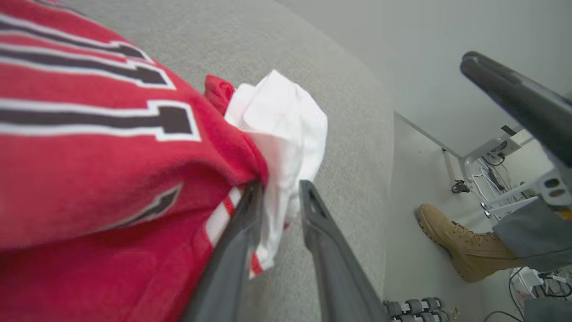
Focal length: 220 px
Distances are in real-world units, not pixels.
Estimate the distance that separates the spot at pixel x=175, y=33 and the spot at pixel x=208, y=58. 36 millimeters
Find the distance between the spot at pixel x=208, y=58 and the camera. 188 millimeters
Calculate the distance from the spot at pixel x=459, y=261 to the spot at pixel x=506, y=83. 804 millimeters
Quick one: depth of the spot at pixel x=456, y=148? 1024 millimeters
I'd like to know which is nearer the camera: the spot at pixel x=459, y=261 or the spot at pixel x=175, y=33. the spot at pixel x=175, y=33
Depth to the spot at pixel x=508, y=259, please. 570 millimeters
